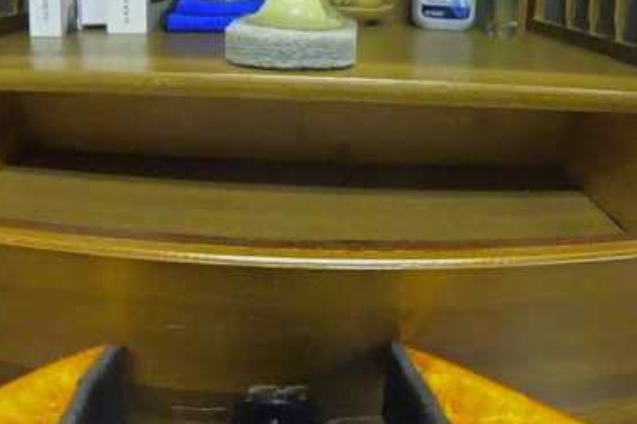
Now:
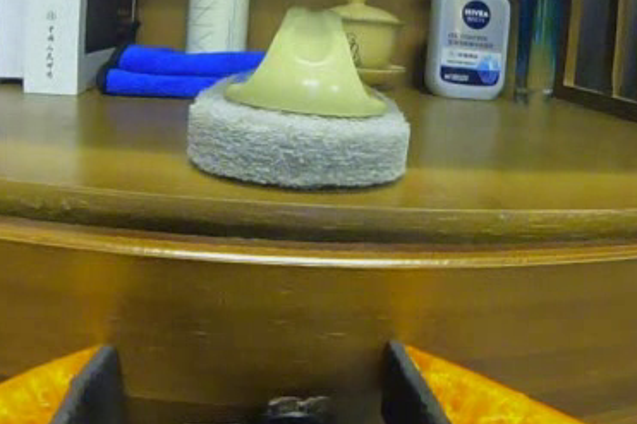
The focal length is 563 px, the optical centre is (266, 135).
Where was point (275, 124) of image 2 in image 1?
[272, 34]
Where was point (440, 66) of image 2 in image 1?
[421, 4]
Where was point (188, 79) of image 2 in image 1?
[226, 18]
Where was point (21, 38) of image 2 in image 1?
out of view
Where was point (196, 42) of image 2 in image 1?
out of view
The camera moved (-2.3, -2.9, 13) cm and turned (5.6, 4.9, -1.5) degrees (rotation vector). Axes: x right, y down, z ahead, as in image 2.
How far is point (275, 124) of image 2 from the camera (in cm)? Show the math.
Match in image 1: (272, 34)
Lens distortion: too large to triangulate
Estimated depth: about 16.4 cm
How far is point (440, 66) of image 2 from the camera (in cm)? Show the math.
Match in image 1: (421, 4)
Lens distortion: too large to triangulate
Estimated depth: about 40.4 cm
